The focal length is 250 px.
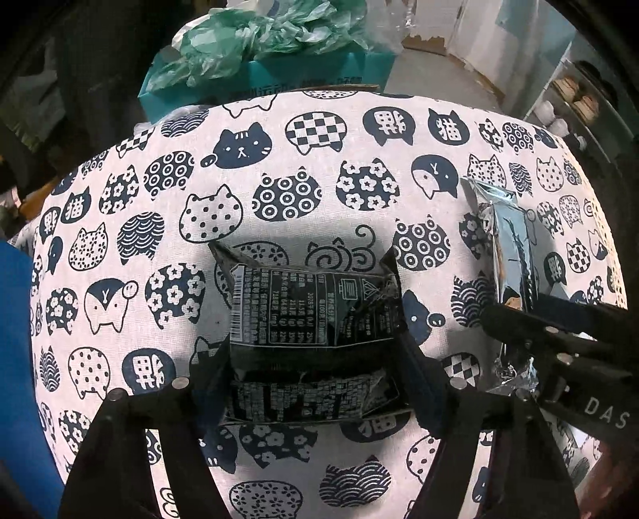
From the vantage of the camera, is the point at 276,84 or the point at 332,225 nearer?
the point at 332,225

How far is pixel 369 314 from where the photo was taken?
10.1 cm

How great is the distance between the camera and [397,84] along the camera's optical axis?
75.6 cm

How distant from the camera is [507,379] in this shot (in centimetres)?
10.9

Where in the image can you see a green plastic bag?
[255,36]

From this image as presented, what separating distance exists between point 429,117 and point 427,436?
213 mm

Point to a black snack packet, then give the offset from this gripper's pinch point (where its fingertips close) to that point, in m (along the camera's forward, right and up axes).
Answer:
(315, 315), offset (-0.036, -0.001, 0.017)

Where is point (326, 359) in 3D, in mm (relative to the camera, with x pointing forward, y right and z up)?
(91, 3, -35)

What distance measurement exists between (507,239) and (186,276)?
7.79 inches

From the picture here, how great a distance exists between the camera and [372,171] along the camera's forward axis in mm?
143

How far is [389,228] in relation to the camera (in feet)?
0.451

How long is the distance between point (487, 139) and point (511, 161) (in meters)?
0.031

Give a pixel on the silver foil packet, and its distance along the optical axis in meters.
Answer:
(512, 255), 0.121 meters

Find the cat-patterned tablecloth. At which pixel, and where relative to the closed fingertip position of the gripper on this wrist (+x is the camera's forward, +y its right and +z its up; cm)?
[279, 179], offset (0.9, -2.3, 8.8)

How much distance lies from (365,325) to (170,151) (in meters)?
0.166

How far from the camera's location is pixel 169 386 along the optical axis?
0.227 feet

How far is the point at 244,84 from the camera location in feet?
0.721

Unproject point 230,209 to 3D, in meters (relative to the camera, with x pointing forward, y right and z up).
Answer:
(0.134, -0.051, 0.035)

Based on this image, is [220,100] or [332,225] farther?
[220,100]

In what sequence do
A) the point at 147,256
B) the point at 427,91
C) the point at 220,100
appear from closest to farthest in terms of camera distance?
the point at 147,256 < the point at 220,100 < the point at 427,91

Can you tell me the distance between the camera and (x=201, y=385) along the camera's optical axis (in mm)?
72

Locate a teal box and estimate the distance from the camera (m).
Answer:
(312, 76), 0.232 m
